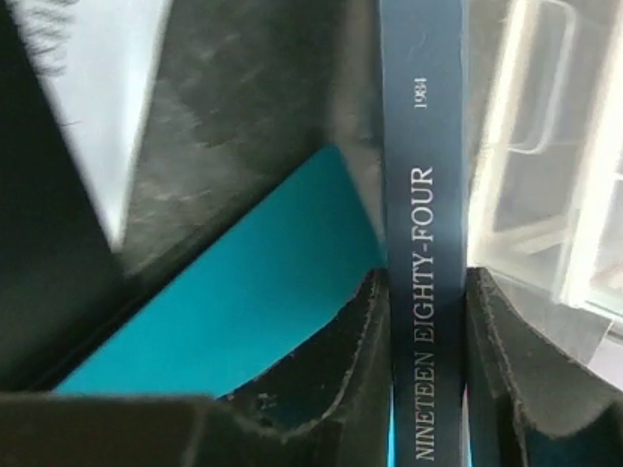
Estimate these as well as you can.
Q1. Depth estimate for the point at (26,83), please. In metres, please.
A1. 0.170 metres

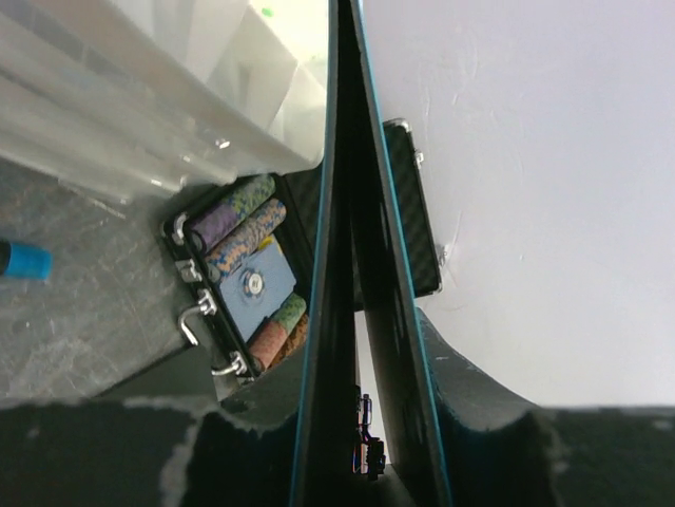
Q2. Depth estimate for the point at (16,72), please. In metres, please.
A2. 0.283 metres

